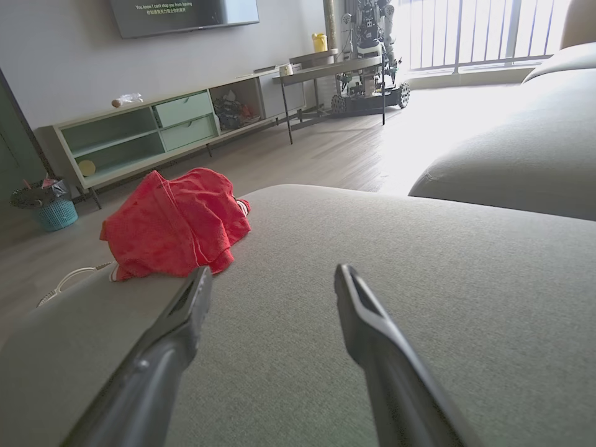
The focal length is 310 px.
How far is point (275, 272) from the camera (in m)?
0.29
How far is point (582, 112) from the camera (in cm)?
58.2
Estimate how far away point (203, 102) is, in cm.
214.0
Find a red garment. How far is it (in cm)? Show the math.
Pixel: (172, 231)
Edge pixels: (102, 228), (246, 218)
Apparent size = sqrt((246 - 102)**2 + (228 - 218)**2) = 144 px
Real size ~ 16.7 cm
Depth = focal length * real size / apparent size = 310 * 16.7 / 144 = 36.0 cm
